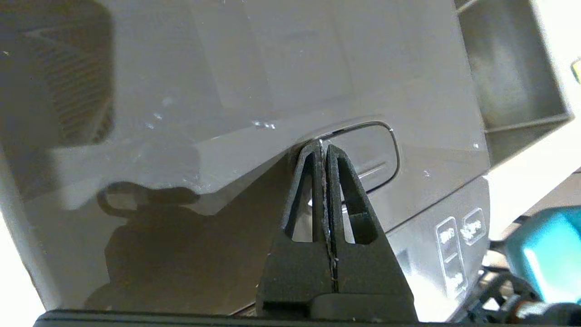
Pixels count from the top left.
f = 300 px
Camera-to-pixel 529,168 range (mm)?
550 millimetres
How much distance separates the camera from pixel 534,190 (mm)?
548 millimetres
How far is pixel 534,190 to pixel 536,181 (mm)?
21 millimetres
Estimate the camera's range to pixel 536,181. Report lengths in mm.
555 millimetres
